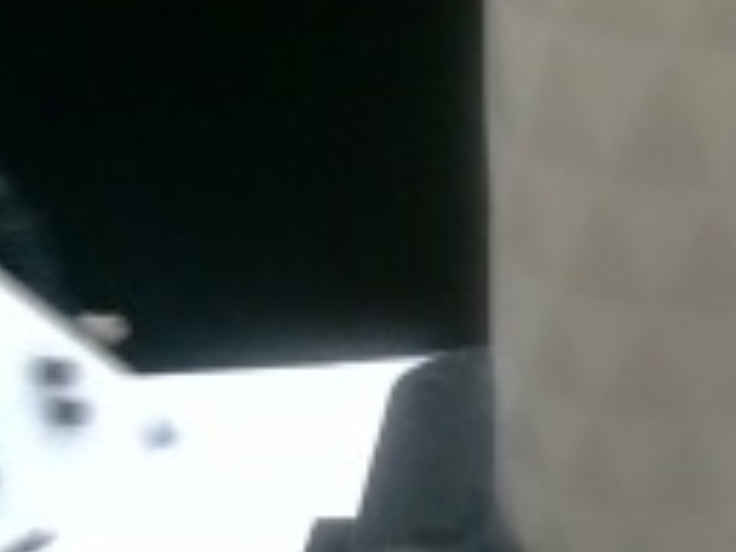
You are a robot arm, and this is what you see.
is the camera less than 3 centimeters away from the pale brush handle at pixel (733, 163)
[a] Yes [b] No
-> b
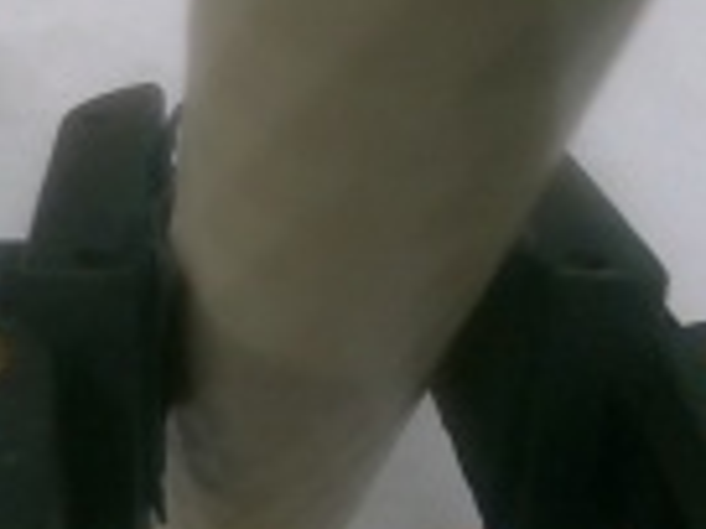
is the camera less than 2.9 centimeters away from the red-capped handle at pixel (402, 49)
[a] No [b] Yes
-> a
